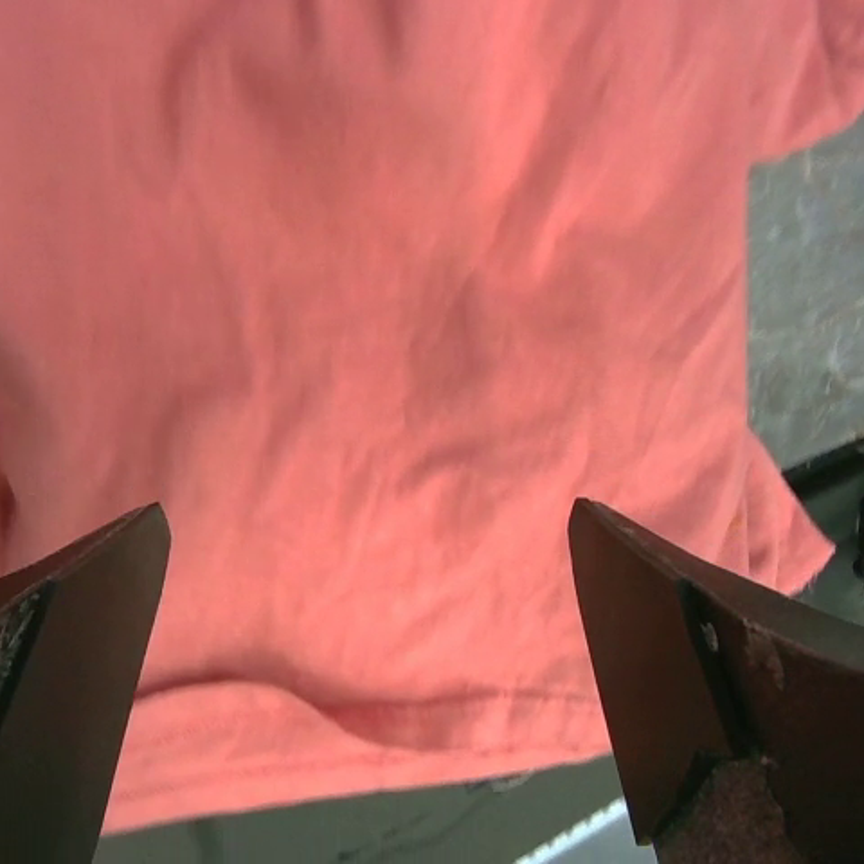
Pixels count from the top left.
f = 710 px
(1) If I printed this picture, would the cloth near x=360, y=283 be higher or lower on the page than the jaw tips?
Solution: higher
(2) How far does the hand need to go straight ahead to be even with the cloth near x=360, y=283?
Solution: about 10 centimetres
